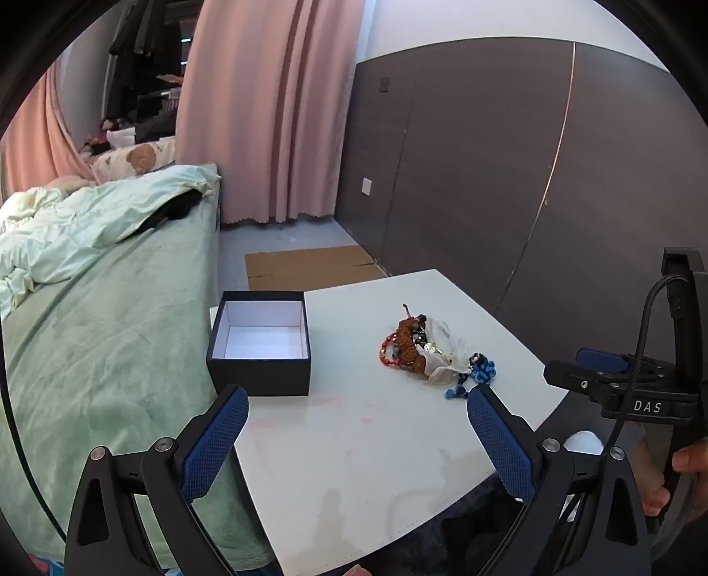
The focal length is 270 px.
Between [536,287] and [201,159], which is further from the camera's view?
[201,159]

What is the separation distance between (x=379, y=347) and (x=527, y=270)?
0.586m

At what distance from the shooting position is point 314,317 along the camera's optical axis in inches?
15.33

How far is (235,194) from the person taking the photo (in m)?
1.438

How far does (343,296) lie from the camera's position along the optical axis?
0.437 m

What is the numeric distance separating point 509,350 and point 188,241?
0.688m

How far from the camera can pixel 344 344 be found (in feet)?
1.165

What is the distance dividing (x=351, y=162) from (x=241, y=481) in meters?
1.704

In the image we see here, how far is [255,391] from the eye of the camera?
0.854 feet

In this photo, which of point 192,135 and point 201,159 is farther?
point 201,159

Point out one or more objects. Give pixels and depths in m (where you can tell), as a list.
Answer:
- open black box (261,344): 0.326 m
- white table (354,443): 0.246 m
- bed (102,310)

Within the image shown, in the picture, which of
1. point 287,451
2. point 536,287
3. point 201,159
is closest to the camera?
point 287,451

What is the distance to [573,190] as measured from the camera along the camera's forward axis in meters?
0.485

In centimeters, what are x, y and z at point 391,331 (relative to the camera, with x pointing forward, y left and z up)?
(38.8, -5.1, -3.4)

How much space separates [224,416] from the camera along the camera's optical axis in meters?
0.082

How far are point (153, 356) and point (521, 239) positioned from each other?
2.902 feet

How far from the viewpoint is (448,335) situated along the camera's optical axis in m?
0.363

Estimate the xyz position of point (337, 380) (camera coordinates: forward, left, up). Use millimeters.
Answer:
(306, 22, -84)
